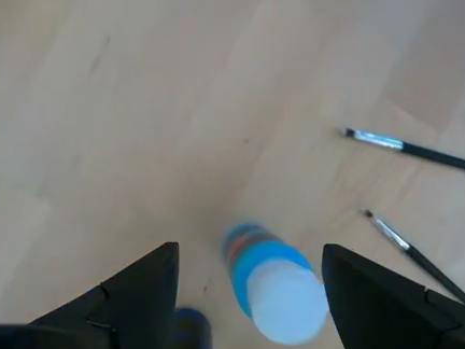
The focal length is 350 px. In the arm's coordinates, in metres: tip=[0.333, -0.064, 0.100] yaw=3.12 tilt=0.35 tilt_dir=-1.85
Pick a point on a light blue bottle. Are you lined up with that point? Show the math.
Light blue bottle: pixel (273, 291)
Where the gripper would land: (218, 227)
Offset right in the image ≈ 0.009 m
Offset up in the image ≈ -0.013 m
Image right, in the arm's axes = (cos(yaw), sin(yaw)) = (cos(3.12), sin(3.12)) = (-1.000, 0.022)
Image up, in the arm's axes = (-sin(yaw), cos(yaw)) = (-0.022, -1.000)
Move = offset right · image right + offset up · image up = 0.009 · (-1.000, 0.022) + (-0.013) · (-0.022, -1.000) = (-0.009, 0.013) m
Goal = tip + move = (0.333, -0.064) + (-0.009, 0.013) = (0.324, -0.051) m
Distance to move = √((-0.009)² + 0.013²) = 0.016 m
Lined up (within 0.02 m)? 0.016 < 0.02, so yes
